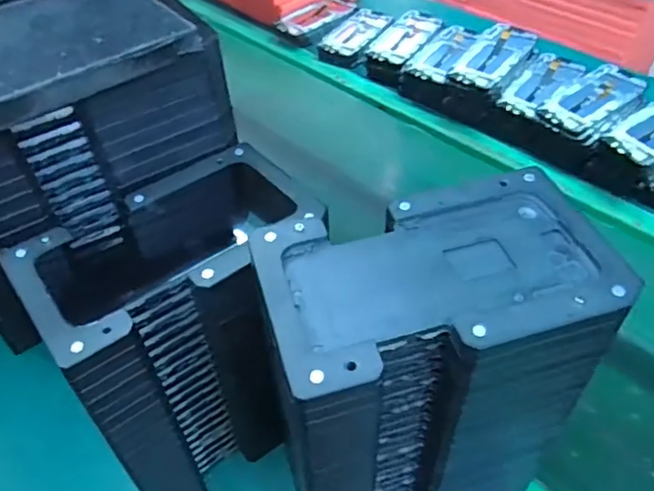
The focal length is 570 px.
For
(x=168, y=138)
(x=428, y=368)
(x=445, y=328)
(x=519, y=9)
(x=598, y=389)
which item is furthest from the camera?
(x=519, y=9)

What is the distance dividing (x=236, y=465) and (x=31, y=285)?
261 millimetres

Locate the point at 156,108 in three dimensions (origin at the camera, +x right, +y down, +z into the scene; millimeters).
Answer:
(-116, -93, 386)

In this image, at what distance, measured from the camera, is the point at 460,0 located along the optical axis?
2005mm

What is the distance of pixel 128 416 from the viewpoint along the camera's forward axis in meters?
0.357

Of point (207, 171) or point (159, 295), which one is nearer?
point (159, 295)

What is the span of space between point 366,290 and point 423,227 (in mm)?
58

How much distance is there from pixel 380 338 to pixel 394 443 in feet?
0.407

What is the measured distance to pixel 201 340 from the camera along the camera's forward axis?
0.392 meters

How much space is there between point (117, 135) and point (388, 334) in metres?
0.232

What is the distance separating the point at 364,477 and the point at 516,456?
11.8 centimetres

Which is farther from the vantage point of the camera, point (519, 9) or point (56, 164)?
point (519, 9)

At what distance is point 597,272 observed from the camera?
0.987ft

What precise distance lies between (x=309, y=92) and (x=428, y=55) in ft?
0.665

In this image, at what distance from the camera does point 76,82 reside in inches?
12.94

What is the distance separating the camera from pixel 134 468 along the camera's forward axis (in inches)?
15.40

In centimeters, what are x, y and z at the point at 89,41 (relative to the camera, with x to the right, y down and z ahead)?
(-14.6, -12.6, 35.0)

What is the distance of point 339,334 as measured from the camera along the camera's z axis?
11.16 inches

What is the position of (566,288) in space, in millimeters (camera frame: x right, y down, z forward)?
(124, 22, 294)

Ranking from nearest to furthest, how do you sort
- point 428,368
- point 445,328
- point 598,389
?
1. point 445,328
2. point 428,368
3. point 598,389

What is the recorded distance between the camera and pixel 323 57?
101.1 centimetres

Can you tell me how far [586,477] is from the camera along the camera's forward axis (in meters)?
0.504

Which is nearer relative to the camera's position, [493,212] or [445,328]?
[445,328]
